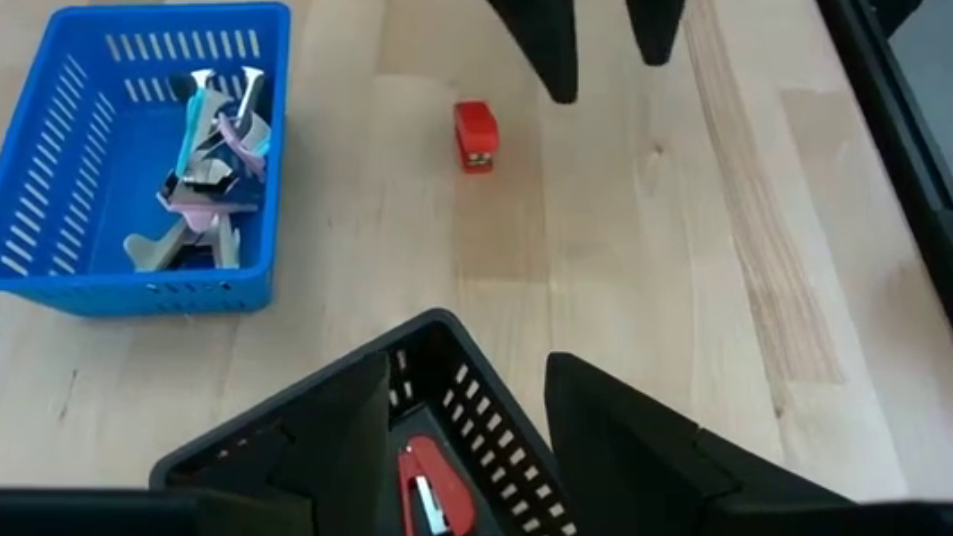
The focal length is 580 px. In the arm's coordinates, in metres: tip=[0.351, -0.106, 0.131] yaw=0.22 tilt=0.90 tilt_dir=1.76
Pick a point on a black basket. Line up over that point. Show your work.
Black basket: at (452, 404)
Going straight down, the gripper lands at: (425, 506)
Gap right in the picture ≈ 0.010 m
Gap up in the picture ≈ 0.037 m
Picture right, in the arm's axes = (cos(yaw), sin(yaw)) = (cos(0.22), sin(0.22)) = (0.976, 0.218)
Picture up, in the arm's axes = (-sin(yaw), cos(yaw)) = (-0.218, 0.976)
Move = gap right × picture right + gap up × picture up = 0.010 × (0.976, 0.218) + 0.037 × (-0.218, 0.976) = (0.002, 0.038) m
New position = tip + move = (0.351, -0.106) + (0.002, 0.038) = (0.353, -0.068) m
Length of the move = √(0.002² + 0.038²) = 0.038 m
Lined up before moving (within 0.02 m)? 0.038 ≥ 0.02, so no
